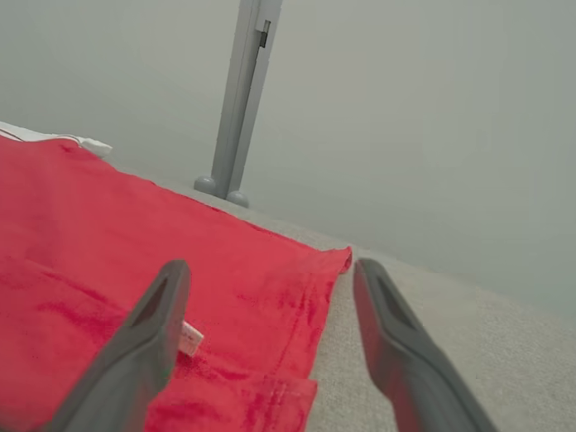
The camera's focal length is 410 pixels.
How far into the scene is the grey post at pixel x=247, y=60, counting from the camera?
0.608 meters

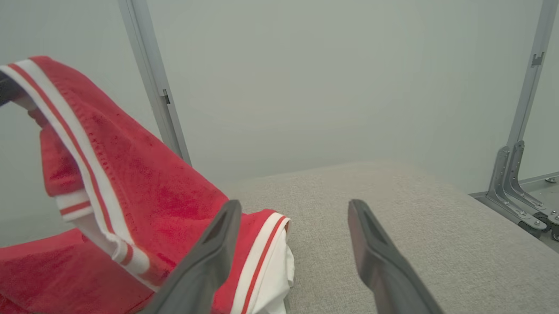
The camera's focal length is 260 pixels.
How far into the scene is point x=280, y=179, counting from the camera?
0.447 meters

